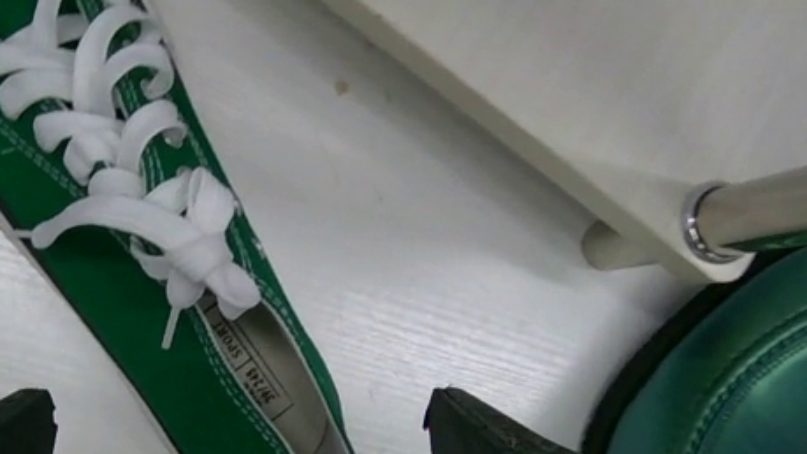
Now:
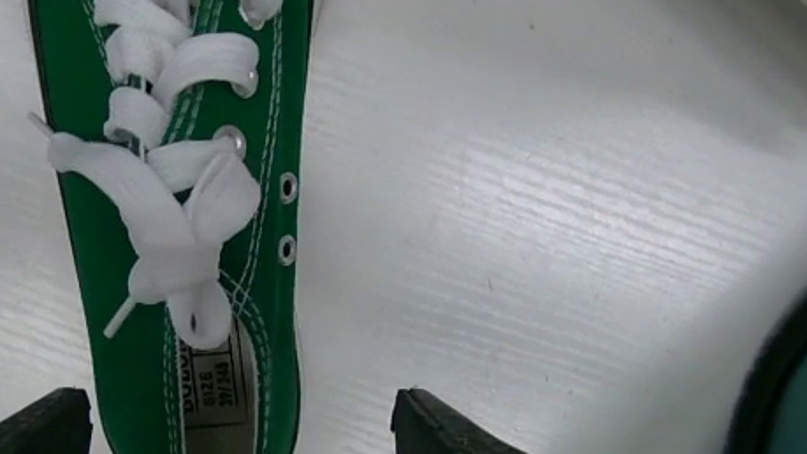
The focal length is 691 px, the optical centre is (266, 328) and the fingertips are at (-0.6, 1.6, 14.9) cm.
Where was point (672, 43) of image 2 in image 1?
[481, 208]
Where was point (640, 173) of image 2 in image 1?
[473, 303]
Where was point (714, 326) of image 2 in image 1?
[546, 418]
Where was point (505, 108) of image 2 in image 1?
[368, 258]
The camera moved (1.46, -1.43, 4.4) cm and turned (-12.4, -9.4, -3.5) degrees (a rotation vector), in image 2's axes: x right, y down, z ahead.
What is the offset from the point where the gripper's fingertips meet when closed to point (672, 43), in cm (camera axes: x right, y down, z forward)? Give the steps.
Match in image 1: (481, 208)
Lens distortion: small, but the shift is too small to rely on once the turn is undone
Depth ~ 22.2 cm
Right of the camera ~ 13.2 cm
Down from the camera ~ -9.3 cm
From the fingertips = (right, down, depth) - fingertips = (13.2, -9.3, 22.2) - (-0.6, 1.6, 14.9) = (13.8, -10.9, 7.3) cm
Would closing now pinch that exact spot? no
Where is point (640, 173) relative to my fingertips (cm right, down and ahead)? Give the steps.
Match in image 1: (473, 303)
Lens distortion: small, but the shift is too small to rely on once the turn is undone
Depth ~ 23.1 cm
Right of the camera ~ 12.7 cm
Down from the camera ~ -5.2 cm
From the fingertips = (right, down, depth) - fingertips = (12.7, -5.2, 23.1) - (-0.6, 1.6, 14.9) = (13.3, -6.8, 8.2) cm
Would closing now pinch that exact spot? no
